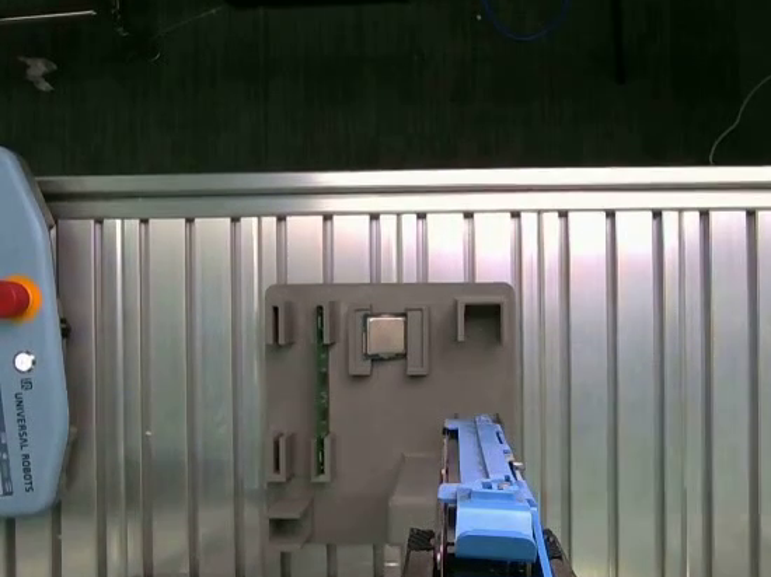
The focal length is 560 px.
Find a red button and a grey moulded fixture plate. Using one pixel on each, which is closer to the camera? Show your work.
Red button: at (13, 300), depth ≈ 41.3 cm
Grey moulded fixture plate: at (400, 398), depth ≈ 45.9 cm
Compare the depths: 41.3 < 45.9
Closer: red button
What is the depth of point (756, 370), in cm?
46.6
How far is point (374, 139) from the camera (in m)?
1.27
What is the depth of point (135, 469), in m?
0.47
